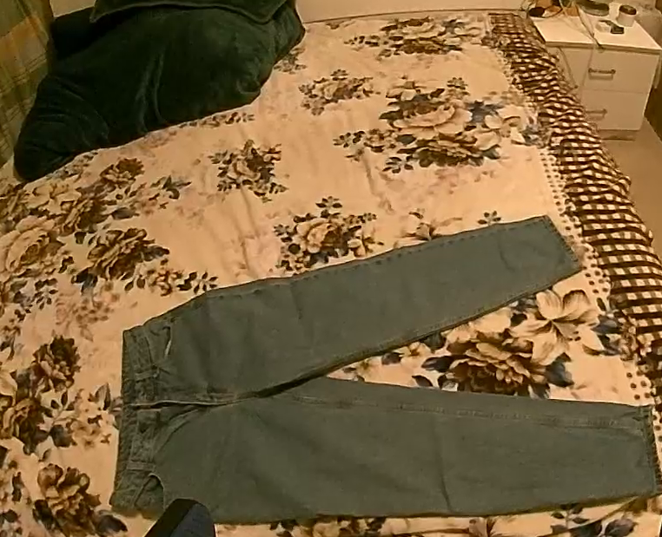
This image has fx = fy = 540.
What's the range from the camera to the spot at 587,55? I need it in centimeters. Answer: Its depth is about 193.9 cm.
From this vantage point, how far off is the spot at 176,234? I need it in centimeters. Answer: Depth: 134.5 cm.
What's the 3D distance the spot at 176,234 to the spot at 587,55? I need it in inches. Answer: Somewhere around 69.0 in.
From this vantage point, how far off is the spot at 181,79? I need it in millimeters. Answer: Approximately 1656 mm.
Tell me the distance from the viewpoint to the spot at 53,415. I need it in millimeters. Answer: I'd estimate 1052 mm.
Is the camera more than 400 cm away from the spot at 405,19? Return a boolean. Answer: false
